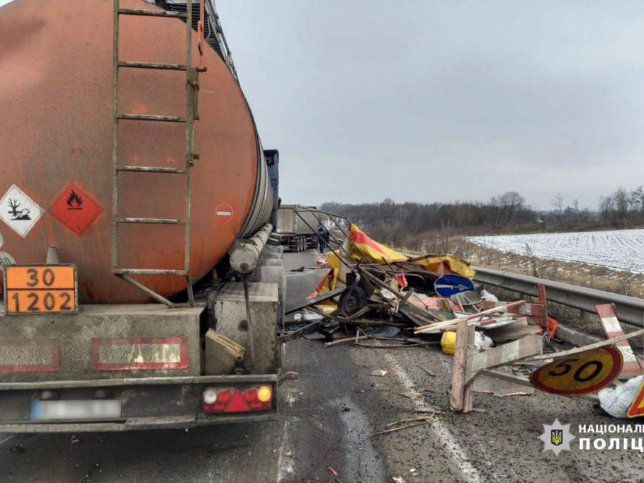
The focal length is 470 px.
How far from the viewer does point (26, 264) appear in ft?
9.92

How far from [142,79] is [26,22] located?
876 millimetres

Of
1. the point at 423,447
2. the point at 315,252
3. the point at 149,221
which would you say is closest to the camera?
the point at 149,221

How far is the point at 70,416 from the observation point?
3.06 m

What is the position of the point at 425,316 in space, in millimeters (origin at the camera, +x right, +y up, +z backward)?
(1561, -1127, -6962)

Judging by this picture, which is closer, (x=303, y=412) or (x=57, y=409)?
(x=57, y=409)

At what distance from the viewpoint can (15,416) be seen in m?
3.03

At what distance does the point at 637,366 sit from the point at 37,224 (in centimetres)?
537

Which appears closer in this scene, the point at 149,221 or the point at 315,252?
the point at 149,221

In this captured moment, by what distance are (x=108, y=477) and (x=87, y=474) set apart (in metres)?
0.16

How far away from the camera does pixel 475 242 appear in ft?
111

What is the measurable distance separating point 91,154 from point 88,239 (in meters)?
0.59

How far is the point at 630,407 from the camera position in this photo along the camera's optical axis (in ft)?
12.2

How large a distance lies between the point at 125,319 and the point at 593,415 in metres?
3.90

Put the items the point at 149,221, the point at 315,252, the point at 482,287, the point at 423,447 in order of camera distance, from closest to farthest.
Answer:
the point at 149,221 → the point at 423,447 → the point at 482,287 → the point at 315,252

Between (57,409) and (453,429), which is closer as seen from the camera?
(57,409)

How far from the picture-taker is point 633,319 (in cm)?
532

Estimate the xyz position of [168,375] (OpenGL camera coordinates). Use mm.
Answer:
(-1007, -882, -3088)

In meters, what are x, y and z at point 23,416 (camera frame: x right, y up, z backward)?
(-1.90, -1.12, -3.03)

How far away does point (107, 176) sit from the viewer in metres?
3.23

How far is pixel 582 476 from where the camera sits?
3.08m

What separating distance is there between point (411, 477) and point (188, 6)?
343 cm

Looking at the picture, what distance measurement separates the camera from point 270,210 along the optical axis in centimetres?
818
